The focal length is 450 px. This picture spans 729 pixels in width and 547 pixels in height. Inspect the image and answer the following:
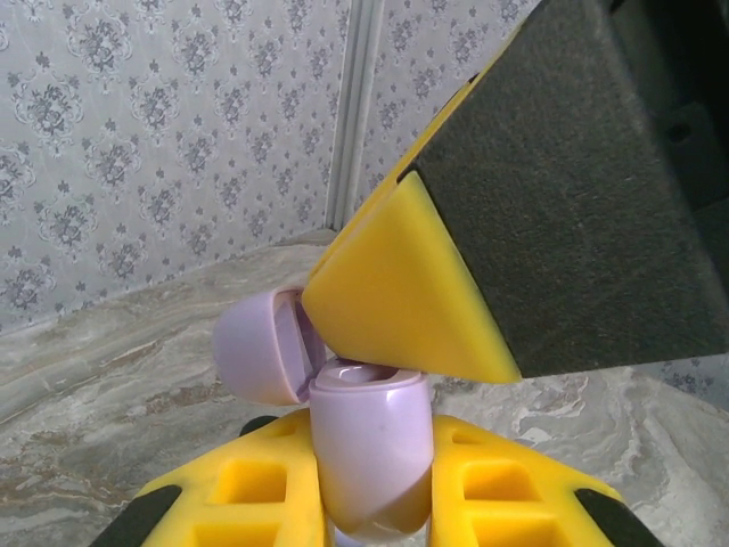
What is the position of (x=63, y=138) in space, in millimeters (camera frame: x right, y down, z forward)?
(-332, -147, 479)

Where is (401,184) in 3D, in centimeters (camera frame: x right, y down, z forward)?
(0.4, -1.3, 6.4)

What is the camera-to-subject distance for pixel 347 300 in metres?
0.079

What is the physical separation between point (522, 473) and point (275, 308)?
0.046 meters

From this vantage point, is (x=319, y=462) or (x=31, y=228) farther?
(x=31, y=228)

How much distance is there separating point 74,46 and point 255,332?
1.769 feet

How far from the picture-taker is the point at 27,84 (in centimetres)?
43.7

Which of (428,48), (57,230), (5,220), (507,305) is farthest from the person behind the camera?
(428,48)

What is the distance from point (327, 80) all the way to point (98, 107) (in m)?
0.389

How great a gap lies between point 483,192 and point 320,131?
78.9cm

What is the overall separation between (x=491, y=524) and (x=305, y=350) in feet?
0.142

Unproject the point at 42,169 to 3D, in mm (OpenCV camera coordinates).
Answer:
(-351, -113, 474)

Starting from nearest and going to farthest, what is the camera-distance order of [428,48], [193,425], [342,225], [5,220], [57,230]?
[193,425] < [5,220] < [57,230] < [428,48] < [342,225]

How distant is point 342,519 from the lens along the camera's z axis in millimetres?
69

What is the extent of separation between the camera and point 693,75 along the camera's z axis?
0.056 m

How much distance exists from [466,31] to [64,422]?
2.357 feet

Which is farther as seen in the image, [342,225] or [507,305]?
[342,225]

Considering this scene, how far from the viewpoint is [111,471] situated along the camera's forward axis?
36.3cm

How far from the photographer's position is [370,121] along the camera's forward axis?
32.62 inches

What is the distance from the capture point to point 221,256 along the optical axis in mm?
727

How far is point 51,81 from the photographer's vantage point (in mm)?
451

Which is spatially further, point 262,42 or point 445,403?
point 262,42

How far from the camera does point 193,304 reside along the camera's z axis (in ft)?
1.928
